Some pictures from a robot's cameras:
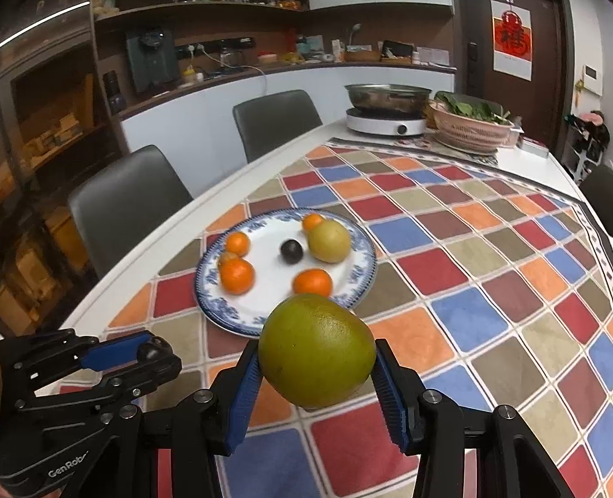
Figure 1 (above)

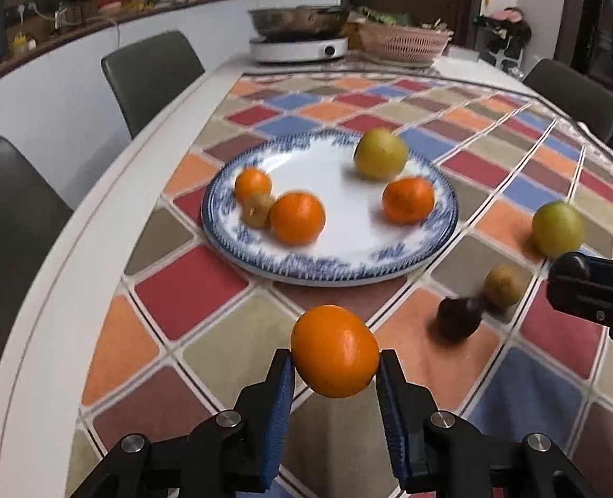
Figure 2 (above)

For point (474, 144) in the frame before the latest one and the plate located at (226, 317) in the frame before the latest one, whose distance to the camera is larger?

Point (474, 144) in the frame before the latest one

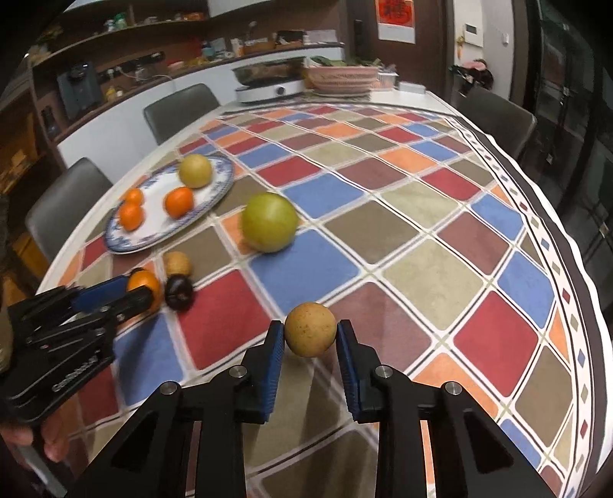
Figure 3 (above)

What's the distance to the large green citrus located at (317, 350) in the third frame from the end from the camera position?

9cm

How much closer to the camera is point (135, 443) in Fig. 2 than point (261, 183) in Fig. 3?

22cm

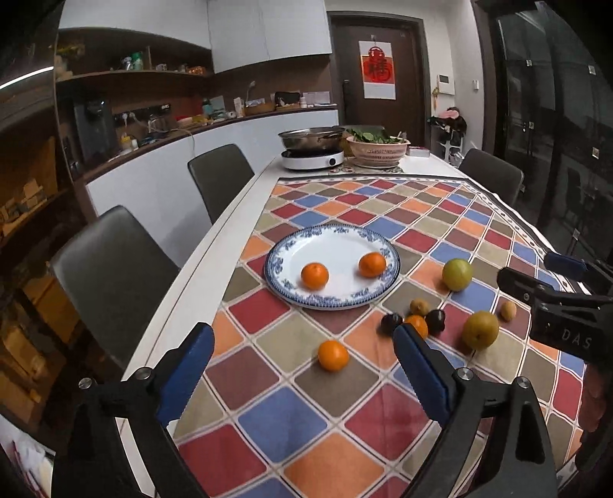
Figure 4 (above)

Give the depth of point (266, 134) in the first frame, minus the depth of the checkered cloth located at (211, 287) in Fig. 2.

64cm

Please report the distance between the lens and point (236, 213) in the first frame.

44cm

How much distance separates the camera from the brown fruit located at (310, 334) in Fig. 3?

11cm

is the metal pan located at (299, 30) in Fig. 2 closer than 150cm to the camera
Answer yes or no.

Yes

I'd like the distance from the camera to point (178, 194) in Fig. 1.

80cm

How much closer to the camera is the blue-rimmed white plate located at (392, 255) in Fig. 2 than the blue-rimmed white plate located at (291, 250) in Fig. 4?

20cm

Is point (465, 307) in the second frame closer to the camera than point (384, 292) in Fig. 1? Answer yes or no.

Yes

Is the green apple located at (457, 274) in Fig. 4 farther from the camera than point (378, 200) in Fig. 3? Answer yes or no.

Yes

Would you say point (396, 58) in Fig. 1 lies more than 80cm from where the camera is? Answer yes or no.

Yes

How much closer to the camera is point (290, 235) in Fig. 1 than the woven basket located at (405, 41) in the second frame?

24cm

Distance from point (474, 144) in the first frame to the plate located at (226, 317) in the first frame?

68cm

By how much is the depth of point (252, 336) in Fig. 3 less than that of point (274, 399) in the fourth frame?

6cm

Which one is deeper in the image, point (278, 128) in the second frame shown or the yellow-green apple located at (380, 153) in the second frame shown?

Point (278, 128) in the second frame shown

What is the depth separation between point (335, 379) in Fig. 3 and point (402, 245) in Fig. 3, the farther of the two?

6cm

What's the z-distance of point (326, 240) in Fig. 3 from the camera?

20cm

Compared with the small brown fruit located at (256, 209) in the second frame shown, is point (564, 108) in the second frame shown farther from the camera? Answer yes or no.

Yes

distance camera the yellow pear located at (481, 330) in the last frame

20cm

